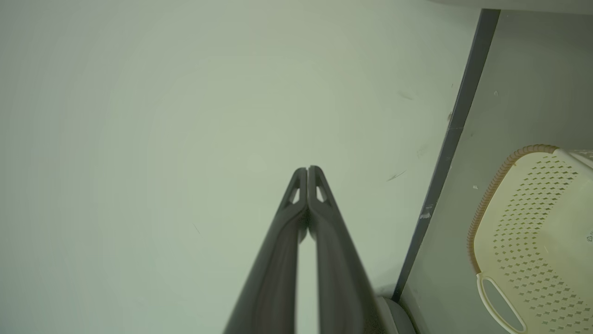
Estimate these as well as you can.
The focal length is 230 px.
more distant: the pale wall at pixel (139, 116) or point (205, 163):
point (205, 163)
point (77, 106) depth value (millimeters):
454
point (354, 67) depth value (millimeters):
506
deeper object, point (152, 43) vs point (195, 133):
point (195, 133)
